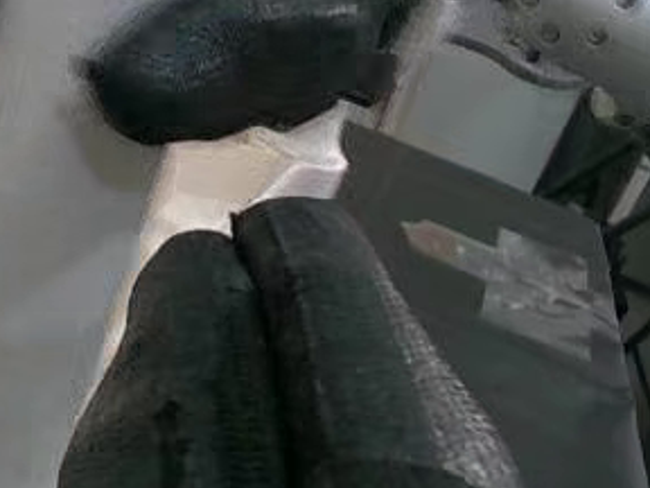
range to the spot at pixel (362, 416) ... 2.5 inches
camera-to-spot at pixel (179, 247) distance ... 3.4 inches
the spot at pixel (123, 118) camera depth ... 4.4 inches
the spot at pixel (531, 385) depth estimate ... 17.1 inches
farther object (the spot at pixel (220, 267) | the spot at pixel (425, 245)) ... the spot at pixel (425, 245)
